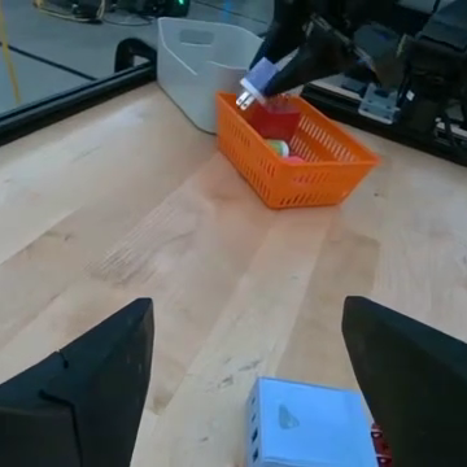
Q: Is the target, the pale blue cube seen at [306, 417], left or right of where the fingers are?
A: right
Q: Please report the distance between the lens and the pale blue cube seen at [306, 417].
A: 202 mm
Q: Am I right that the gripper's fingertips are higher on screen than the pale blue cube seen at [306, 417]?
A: yes
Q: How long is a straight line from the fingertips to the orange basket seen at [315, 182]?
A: 293 mm
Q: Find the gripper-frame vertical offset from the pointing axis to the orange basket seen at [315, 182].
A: down 27 mm
